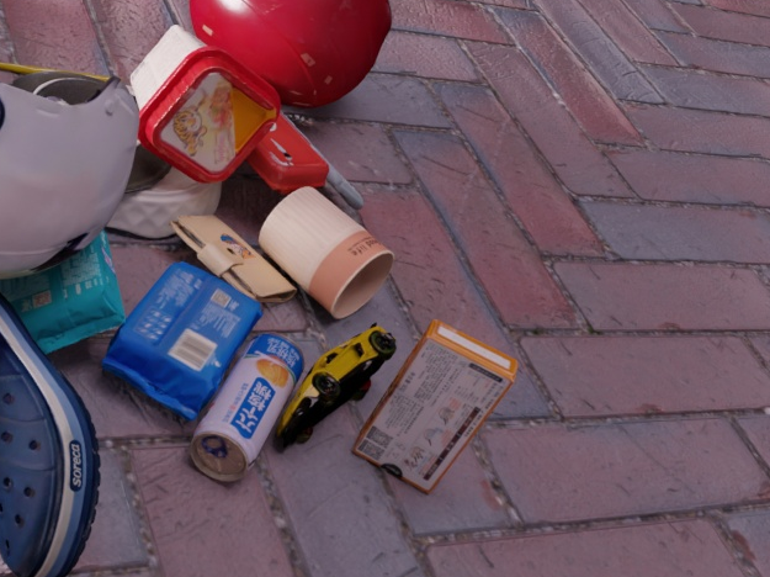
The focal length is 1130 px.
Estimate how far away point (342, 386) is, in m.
0.939
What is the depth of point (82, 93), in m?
1.062
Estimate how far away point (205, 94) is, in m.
1.020
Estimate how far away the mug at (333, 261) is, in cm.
109.1
